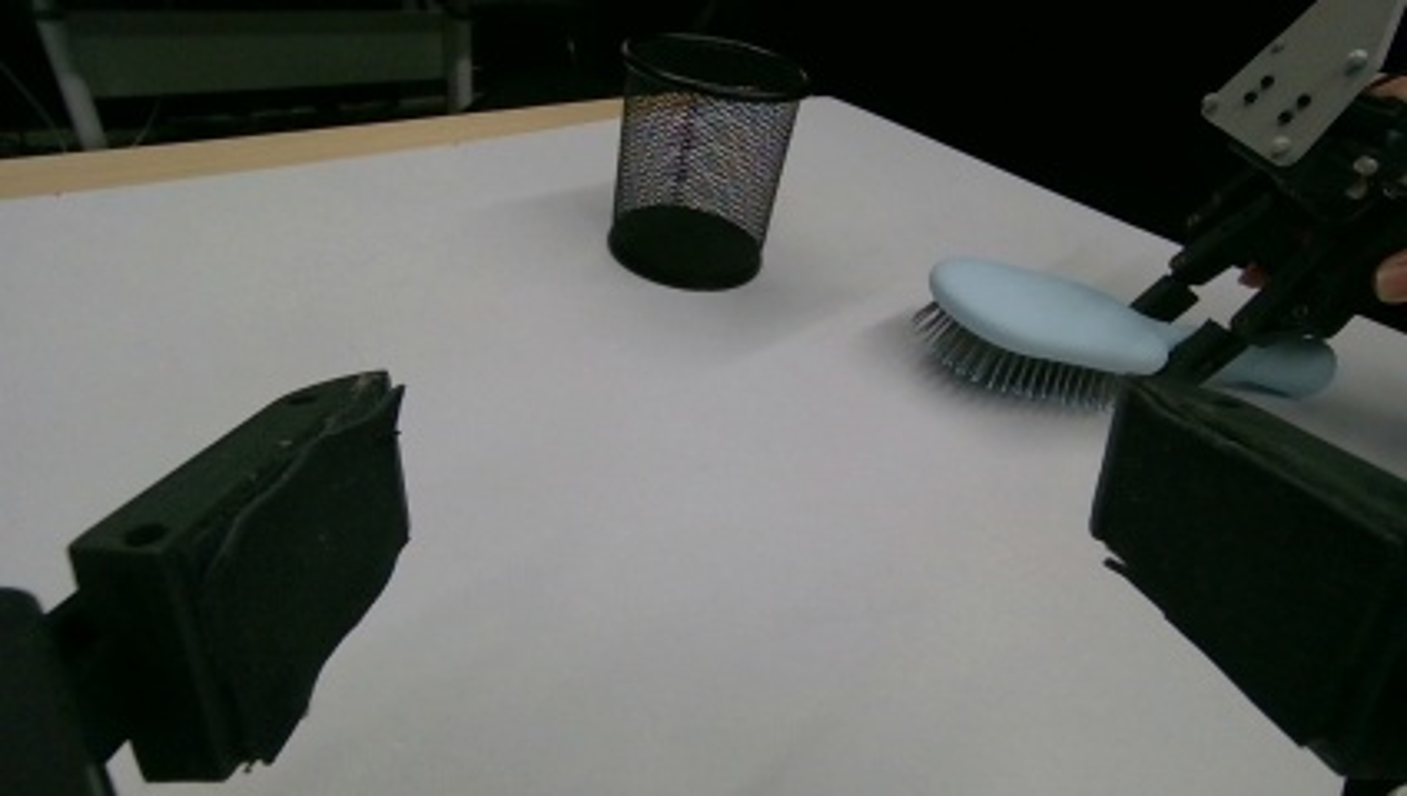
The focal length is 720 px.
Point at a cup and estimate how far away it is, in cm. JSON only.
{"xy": [715, 91], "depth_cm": 29.8}
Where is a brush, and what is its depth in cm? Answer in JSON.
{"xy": [1033, 336], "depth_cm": 30.2}
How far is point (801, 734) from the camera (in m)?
0.191
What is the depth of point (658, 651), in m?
0.203
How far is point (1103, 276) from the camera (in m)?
0.467
